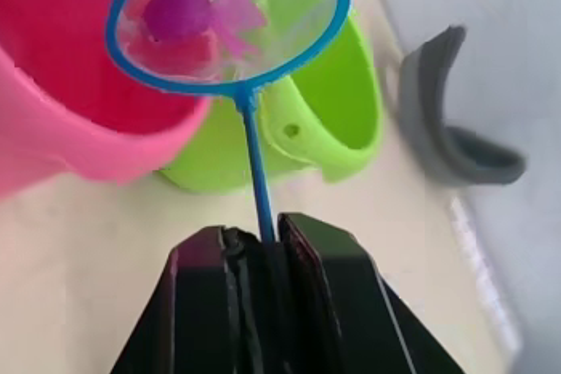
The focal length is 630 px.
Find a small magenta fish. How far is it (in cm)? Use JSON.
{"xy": [181, 12], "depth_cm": 18.6}
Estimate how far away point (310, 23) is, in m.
0.187
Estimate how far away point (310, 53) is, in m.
0.181
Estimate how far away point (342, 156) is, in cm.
29.1
